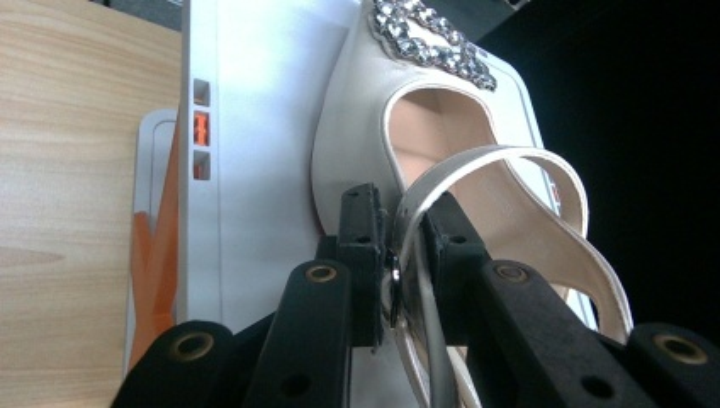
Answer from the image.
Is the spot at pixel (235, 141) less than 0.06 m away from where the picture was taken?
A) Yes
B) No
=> B
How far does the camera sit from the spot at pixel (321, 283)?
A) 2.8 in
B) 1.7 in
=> A
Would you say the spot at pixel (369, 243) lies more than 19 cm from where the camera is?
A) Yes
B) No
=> B
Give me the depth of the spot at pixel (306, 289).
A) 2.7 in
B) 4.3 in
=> A
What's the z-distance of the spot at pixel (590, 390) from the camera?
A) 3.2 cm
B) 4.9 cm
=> B
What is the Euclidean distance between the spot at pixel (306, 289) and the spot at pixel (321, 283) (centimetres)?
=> 0.3 cm
